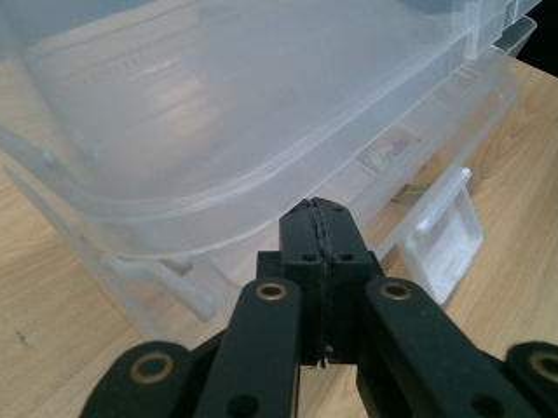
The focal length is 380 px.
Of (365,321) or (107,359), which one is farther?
(107,359)

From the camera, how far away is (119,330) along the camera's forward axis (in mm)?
242

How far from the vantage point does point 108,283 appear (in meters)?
0.261

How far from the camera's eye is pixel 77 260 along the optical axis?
0.877 feet

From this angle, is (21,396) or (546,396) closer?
(546,396)

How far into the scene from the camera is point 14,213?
28.3cm

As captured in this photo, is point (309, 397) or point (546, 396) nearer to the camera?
point (546, 396)

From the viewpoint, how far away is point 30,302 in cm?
24.5

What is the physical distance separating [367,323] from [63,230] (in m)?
0.272

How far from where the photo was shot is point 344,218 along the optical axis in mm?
104

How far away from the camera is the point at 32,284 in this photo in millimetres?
252

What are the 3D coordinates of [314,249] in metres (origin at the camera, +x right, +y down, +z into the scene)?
(0.008, 0.009, 0.088)

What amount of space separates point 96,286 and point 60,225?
0.061 m

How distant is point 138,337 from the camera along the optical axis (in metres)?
0.242

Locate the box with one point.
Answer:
(208, 105)

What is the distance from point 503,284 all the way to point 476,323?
0.152 feet

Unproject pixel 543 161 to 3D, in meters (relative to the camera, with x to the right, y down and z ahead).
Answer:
(0.279, -0.051, 0.402)

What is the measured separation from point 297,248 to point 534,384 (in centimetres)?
5.0

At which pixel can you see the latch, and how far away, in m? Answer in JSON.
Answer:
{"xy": [447, 235], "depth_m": 0.236}
